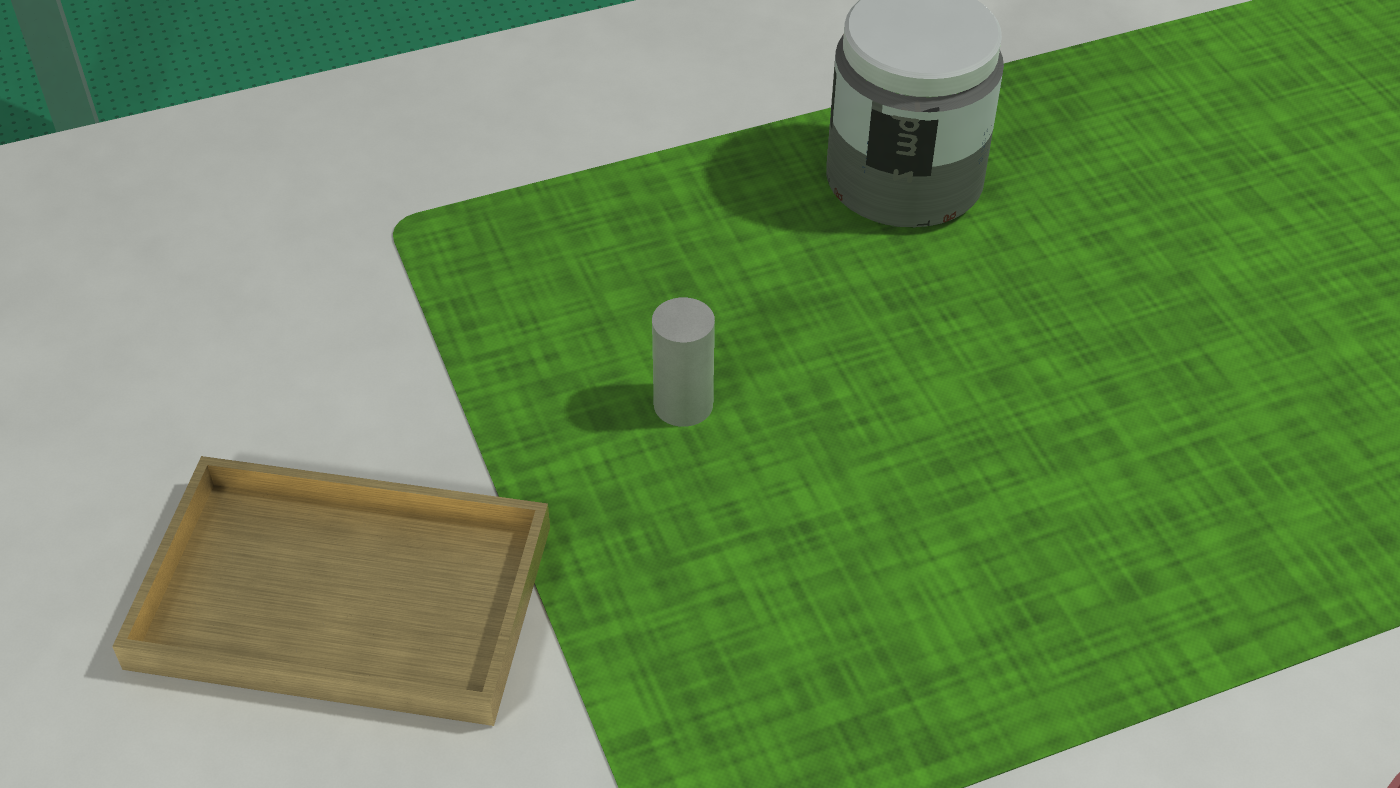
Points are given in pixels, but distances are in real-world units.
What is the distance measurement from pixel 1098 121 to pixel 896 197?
15.9 centimetres

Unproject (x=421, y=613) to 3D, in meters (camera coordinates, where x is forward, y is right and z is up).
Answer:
(0.763, -0.122, -0.096)

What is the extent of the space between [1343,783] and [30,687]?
1.810 ft

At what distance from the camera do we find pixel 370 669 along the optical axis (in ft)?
2.440

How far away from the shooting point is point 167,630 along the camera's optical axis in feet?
2.481

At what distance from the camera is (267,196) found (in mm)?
950

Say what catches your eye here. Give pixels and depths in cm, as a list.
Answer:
- tray [339,590]: 77.1 cm
- cylinder [683,361]: 80.6 cm

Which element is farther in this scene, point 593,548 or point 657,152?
point 657,152

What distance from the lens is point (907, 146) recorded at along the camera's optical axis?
0.886 metres

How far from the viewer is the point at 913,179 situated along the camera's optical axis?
902 mm

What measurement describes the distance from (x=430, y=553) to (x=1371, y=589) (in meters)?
0.422

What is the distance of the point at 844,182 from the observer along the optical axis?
36.54 inches

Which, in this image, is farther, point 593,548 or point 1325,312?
point 1325,312

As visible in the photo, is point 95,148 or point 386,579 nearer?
point 386,579

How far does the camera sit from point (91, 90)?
2332 mm

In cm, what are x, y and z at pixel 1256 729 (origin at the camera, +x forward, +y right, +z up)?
(73.2, 23.4, -14.1)

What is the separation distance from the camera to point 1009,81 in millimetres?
1020

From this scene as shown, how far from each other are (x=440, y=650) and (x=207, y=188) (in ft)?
1.121
